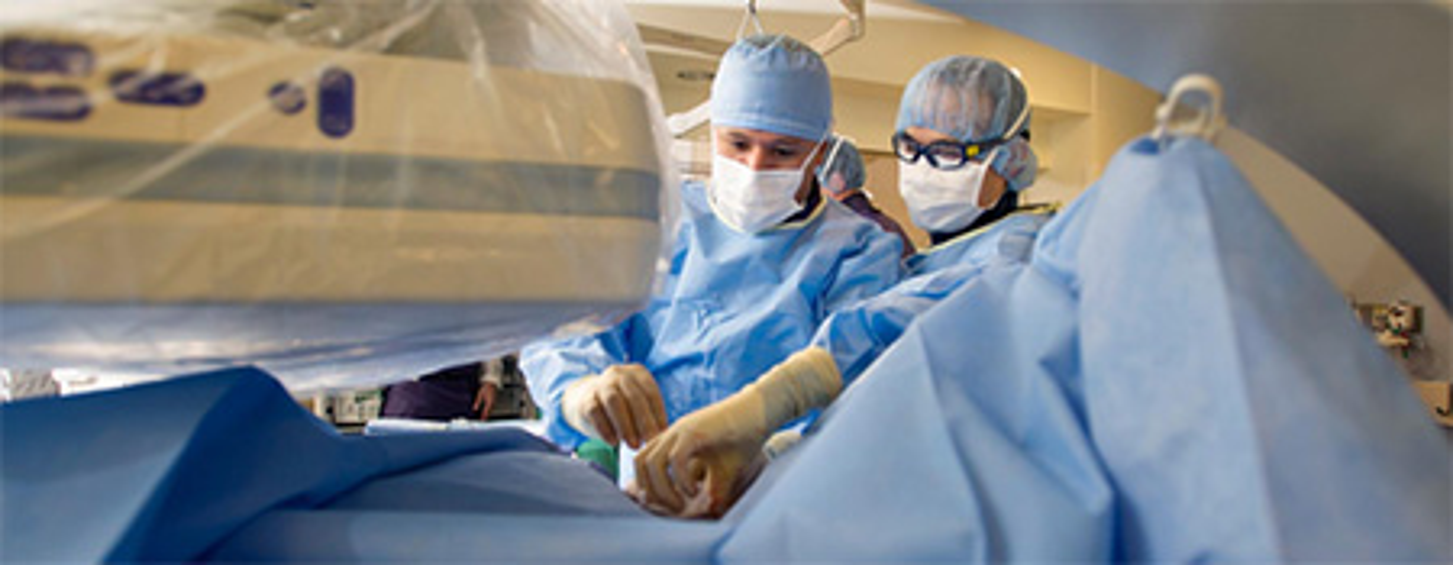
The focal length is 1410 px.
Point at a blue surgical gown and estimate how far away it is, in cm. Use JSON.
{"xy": [724, 308], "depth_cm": 205.0}
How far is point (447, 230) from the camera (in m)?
1.14
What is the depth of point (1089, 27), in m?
1.20
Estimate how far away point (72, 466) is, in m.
1.17
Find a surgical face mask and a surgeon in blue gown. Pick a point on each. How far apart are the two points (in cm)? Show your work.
Surgical face mask: at (753, 192), depth ≈ 204.9 cm
Surgeon in blue gown: at (728, 266), depth ≈ 206.6 cm
Gap in the image plane ≈ 11.4 cm
Depth gap = 206.6 - 204.9 = 1.7 cm
Straight-line distance = √(gap in the image plane² + depth gap²) = √(11.4² + 1.7²) = 11.5 cm
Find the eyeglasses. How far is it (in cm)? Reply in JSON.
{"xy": [941, 150], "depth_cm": 216.3}
